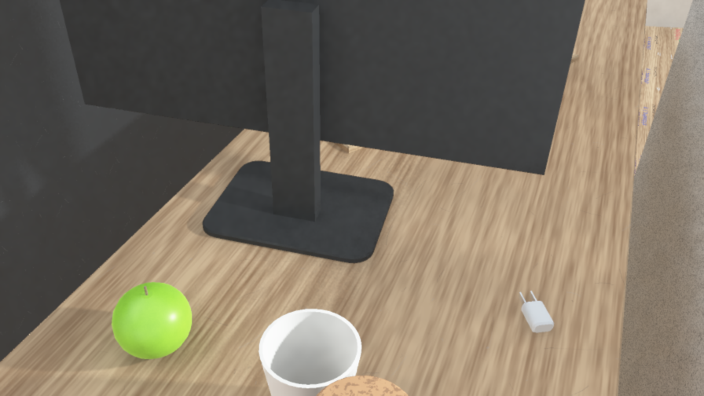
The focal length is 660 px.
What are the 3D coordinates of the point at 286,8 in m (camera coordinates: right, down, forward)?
(-0.067, -0.195, 0.679)

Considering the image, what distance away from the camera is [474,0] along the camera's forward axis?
648 millimetres

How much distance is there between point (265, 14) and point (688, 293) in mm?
743

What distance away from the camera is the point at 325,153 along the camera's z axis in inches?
38.48

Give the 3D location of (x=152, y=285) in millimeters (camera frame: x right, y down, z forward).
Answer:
(-196, 86, 648)

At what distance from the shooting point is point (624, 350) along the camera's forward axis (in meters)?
1.434

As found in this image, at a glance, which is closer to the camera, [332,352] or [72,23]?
[332,352]

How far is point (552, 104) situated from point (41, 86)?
0.794m

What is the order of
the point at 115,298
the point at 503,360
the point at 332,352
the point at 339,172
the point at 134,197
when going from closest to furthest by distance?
the point at 332,352 → the point at 503,360 → the point at 115,298 → the point at 339,172 → the point at 134,197

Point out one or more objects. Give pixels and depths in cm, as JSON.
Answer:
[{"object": "monitor", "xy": [334, 92], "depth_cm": 74.7}, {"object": "plug", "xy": [536, 314], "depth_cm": 70.0}]

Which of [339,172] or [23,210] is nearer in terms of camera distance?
[339,172]

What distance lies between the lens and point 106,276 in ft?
2.476

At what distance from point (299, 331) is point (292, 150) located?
0.254 metres

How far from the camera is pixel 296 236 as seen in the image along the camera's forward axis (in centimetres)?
80.6

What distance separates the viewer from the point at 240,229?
81.3cm

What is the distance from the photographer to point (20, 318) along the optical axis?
112.6cm

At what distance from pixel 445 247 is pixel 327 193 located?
17.6cm

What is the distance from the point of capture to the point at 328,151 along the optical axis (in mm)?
983
